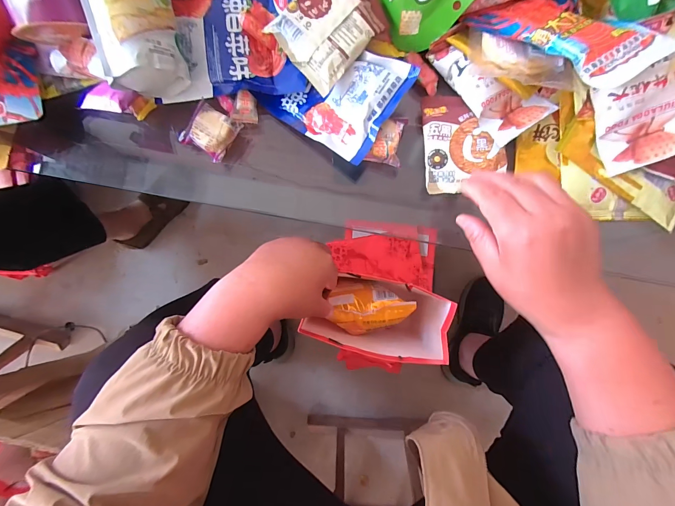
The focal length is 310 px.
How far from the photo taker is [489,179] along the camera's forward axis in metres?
0.27

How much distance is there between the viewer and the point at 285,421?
782 mm

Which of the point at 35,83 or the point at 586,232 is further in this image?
the point at 35,83

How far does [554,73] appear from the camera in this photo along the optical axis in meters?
0.30

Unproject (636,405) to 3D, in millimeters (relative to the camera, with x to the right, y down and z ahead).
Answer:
(217, 111, 227)

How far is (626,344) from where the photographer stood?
231 millimetres

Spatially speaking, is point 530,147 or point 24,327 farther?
point 24,327

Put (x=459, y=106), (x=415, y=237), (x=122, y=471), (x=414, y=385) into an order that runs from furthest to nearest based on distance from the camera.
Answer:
(x=414, y=385), (x=415, y=237), (x=459, y=106), (x=122, y=471)

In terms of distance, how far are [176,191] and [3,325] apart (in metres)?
0.62

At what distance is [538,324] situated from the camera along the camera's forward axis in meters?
0.27

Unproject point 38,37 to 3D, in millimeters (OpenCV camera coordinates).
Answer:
(-281, -203, 295)

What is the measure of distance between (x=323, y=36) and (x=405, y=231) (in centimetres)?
41.0

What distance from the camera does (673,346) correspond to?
2.770ft

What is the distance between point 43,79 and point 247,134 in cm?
23.6

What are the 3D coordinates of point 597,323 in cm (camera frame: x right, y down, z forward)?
(19.7, 5.3, 23.7)

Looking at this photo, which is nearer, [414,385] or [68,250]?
[414,385]

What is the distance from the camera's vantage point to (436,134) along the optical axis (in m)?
0.33

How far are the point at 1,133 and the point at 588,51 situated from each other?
1.935ft

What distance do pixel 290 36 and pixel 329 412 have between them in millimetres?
777

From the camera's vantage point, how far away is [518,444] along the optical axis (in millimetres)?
378

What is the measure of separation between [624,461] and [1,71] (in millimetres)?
677

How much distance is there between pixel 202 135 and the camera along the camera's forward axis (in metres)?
0.34

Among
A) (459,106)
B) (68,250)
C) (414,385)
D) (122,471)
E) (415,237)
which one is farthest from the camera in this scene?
(68,250)
